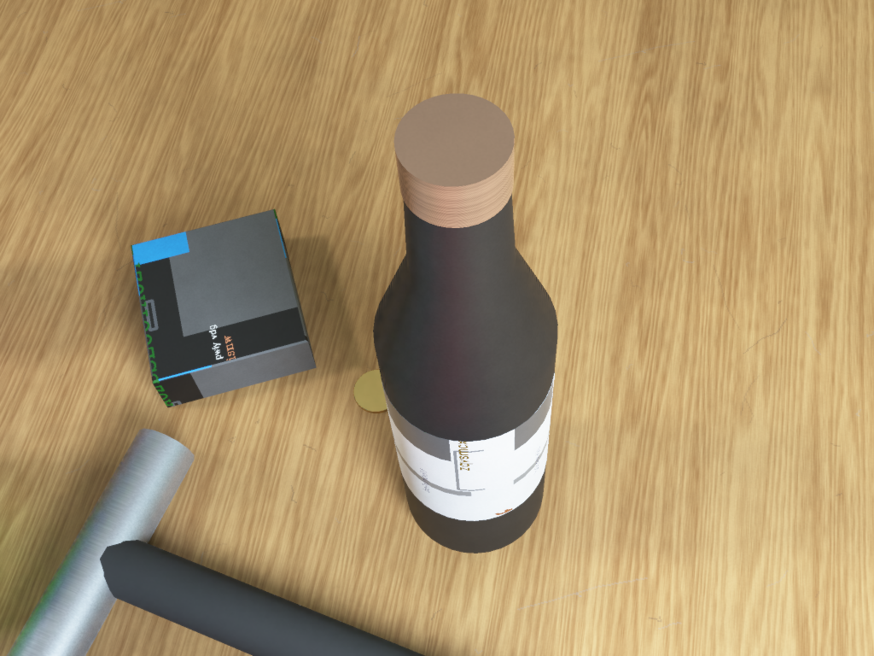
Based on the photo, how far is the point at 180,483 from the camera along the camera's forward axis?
0.461m

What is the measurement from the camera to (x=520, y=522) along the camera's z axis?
0.433 m

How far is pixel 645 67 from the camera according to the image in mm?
580

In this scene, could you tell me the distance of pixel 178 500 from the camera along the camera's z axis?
466mm

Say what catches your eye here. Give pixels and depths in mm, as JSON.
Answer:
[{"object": "bottle", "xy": [465, 332], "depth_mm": 308}, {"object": "coin", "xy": [370, 393], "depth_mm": 486}]

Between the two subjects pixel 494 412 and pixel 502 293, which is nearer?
pixel 502 293

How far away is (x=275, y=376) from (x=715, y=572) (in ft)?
0.699

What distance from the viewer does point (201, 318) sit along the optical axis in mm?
482

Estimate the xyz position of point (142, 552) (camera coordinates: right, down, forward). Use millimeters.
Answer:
(-120, 91, 430)

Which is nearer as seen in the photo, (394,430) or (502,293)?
(502,293)

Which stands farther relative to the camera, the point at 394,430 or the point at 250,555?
the point at 250,555

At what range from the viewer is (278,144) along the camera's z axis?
566 mm

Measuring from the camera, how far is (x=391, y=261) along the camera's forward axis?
0.524 meters

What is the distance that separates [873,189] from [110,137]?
1.314 ft

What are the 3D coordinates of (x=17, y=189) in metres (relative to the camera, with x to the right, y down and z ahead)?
(-0.222, -0.073, 0.560)

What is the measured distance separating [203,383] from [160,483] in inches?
2.07

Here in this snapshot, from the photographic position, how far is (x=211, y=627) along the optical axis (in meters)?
0.416

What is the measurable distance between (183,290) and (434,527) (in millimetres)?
163
